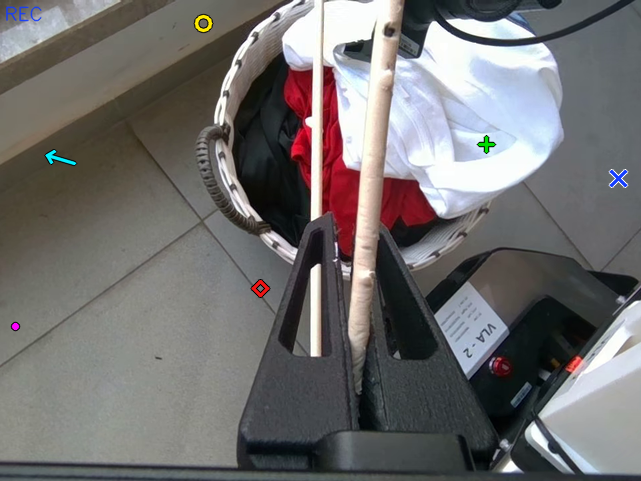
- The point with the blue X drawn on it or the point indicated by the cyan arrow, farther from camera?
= point with the blue X drawn on it
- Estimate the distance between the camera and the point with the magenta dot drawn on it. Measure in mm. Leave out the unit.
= 686
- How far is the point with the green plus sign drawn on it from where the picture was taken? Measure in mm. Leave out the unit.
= 458
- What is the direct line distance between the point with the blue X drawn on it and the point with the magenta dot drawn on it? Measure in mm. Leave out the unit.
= 1273
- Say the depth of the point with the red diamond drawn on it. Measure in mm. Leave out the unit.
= 795
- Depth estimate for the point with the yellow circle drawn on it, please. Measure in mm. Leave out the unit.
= 714
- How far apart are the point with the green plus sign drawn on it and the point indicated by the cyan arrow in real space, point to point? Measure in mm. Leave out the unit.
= 672
